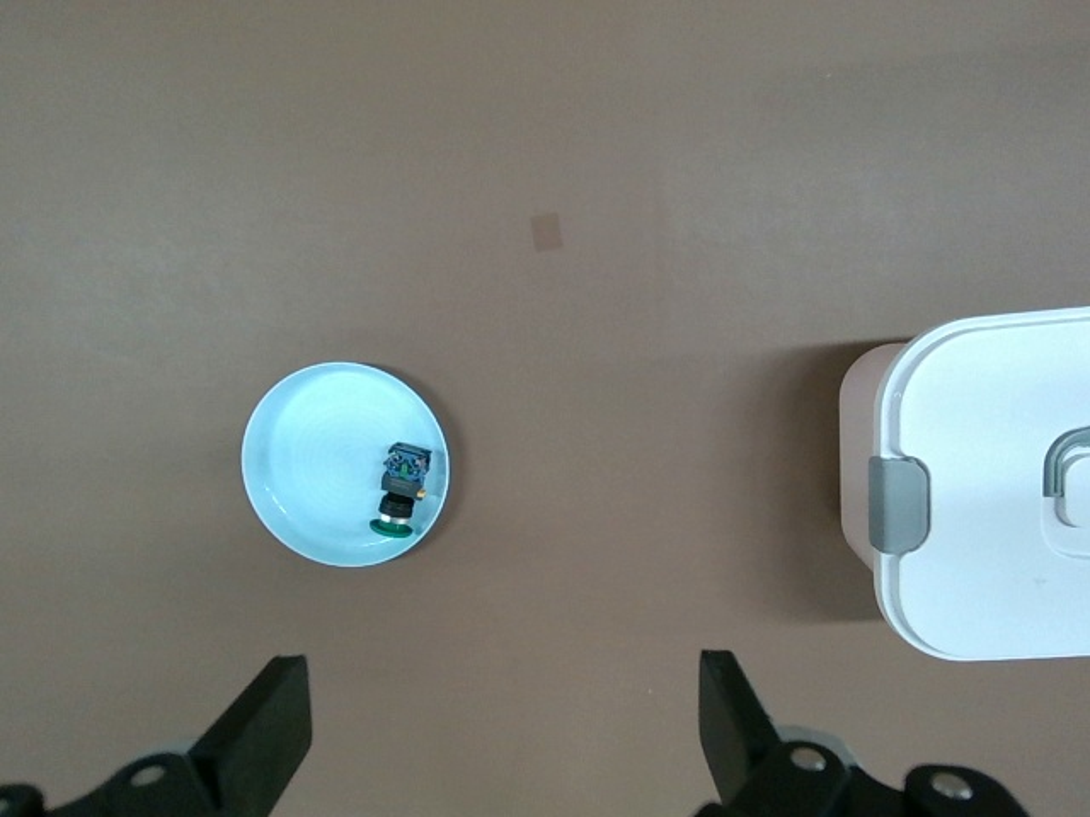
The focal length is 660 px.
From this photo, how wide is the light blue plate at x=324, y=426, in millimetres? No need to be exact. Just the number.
184

